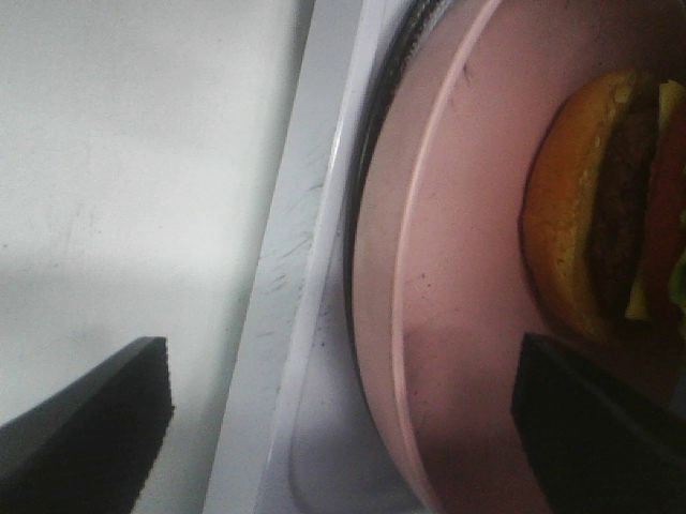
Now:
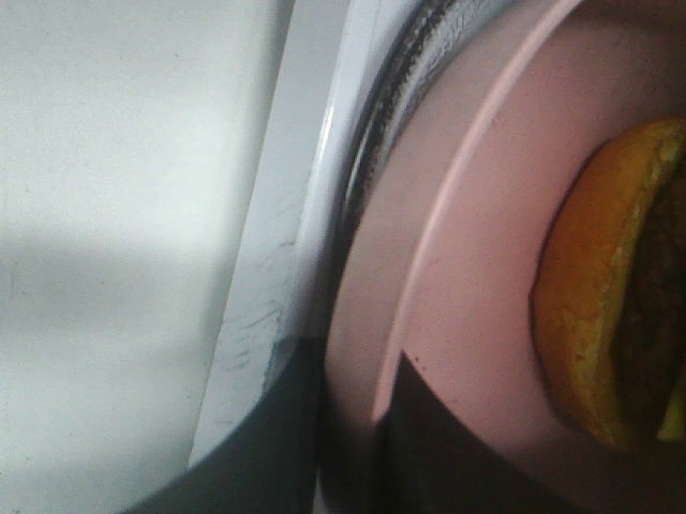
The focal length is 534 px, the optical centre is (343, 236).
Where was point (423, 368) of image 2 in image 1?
[429, 284]
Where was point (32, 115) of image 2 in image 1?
[107, 82]
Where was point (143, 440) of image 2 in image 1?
[192, 364]
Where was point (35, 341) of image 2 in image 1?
[108, 272]
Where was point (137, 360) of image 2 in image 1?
[188, 294]
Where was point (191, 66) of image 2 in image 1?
[230, 45]
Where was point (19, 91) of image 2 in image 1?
[97, 62]
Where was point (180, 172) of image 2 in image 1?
[222, 136]
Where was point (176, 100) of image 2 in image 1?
[218, 73]
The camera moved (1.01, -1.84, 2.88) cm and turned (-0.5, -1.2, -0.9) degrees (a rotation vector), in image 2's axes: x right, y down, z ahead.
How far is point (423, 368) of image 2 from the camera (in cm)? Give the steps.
In image 1: (429, 284)
Lens distortion: small
Without the rotation = (429, 284) rotated by (0.5, 1.2, 0.9) degrees = (440, 281)
Shift in y = 281 - 368 = -87 px
Pixels from centre = 281 - 236 = 45 px
Depth = (focal length * move down - pixels from centre * move ahead) / shift = (534 * (-1.84) - 45 * 2.88) / (-87) = (-982.56 - 129.6) / (-87) = -1112.16 / (-87) = 12.8 cm
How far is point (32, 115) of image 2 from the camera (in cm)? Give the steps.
In image 1: (107, 82)
Lens distortion: small
Without the rotation = (107, 82) rotated by (0.5, 1.2, 0.9) degrees = (122, 75)
Shift in x = 122 - 32 = 90 px
Pixels from centre = 122 - 343 = -221 px
Depth = (focal length * move right - pixels from centre * move ahead) / shift = (534 * 1.01 - (-221) * 2.88) / 90 = (539.34 - (-636.48)) / 90 = 1175.82 / 90 = 13.1 cm
